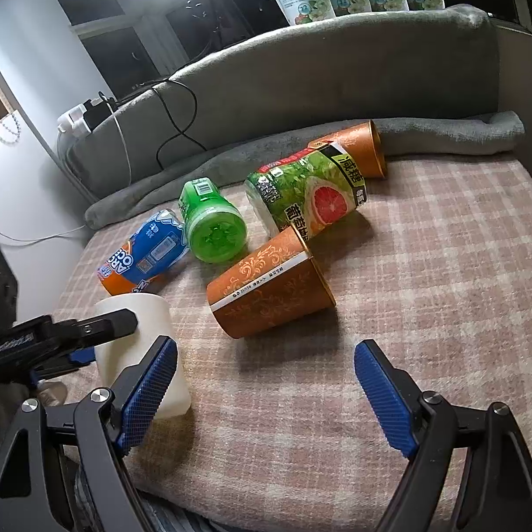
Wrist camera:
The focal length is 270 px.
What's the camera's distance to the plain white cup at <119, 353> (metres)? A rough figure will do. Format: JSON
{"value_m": 0.16}
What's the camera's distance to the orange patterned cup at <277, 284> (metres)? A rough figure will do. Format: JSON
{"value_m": 0.18}
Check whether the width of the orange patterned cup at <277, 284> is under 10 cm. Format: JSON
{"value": true}
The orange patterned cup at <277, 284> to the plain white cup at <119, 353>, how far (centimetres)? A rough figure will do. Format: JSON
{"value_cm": 12}
